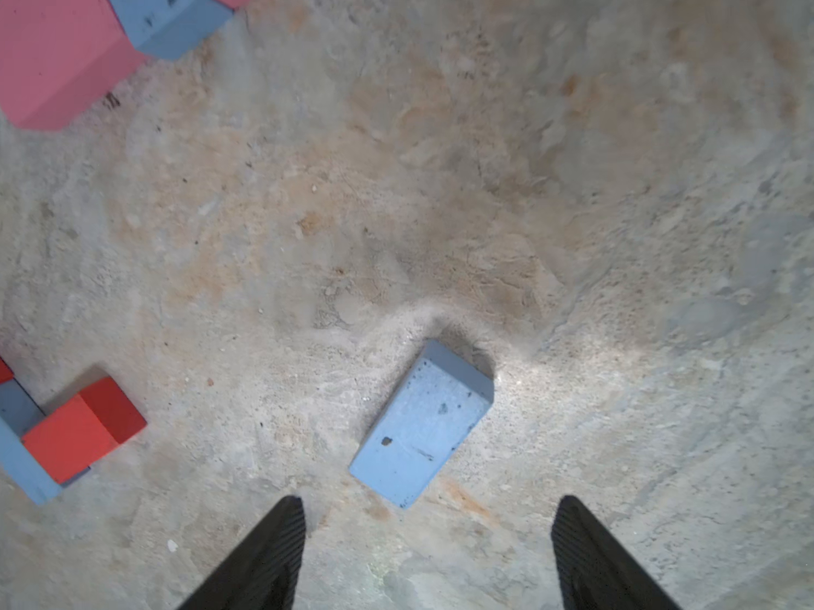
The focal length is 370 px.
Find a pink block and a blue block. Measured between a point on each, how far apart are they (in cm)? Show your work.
Pink block: at (49, 47), depth: about 11.8 cm
Blue block: at (439, 403), depth: about 13.0 cm
Difference in the image plane: about 16.6 cm
Depth difference = 13.0 - 11.8 = 1.2 cm
Total distance = sqrt(difference in the image plane^2 + depth difference^2) = sqrt(16.6^2 + 1.2^2) = 16.6 cm
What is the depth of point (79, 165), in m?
0.145
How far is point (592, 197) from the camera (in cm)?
11.3
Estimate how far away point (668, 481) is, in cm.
13.6
